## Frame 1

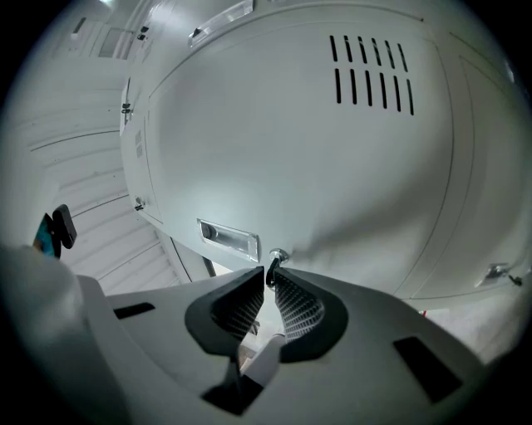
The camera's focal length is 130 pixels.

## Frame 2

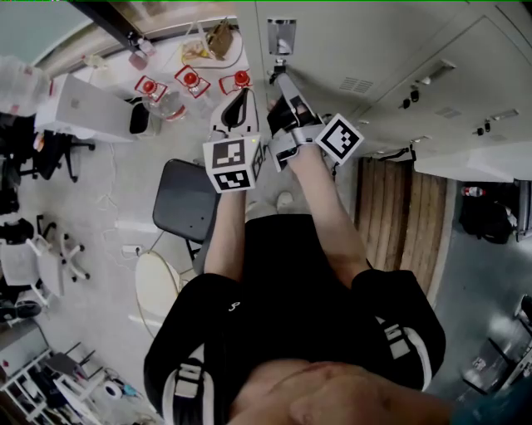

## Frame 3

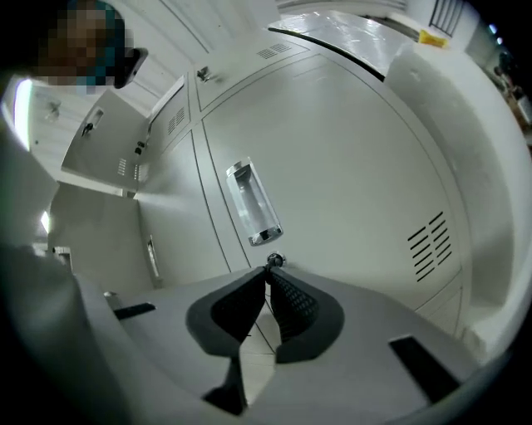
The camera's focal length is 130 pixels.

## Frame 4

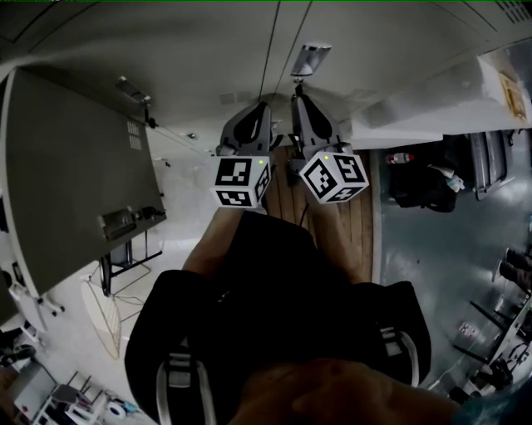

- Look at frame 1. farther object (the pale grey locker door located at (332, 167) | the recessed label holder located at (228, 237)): the recessed label holder
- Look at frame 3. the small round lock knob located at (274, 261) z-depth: 5.2 inches
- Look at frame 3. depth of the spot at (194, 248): 7.0 inches
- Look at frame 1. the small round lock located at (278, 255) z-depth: 5.1 inches
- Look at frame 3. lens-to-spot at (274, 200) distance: 5.6 inches
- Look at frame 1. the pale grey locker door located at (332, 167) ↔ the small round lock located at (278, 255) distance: 3.9 inches
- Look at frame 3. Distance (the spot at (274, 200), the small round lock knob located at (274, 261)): 2.6 inches
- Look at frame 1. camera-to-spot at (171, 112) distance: 5.1 inches
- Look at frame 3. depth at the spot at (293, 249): 5.1 inches
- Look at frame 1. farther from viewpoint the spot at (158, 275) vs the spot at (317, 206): the spot at (158, 275)
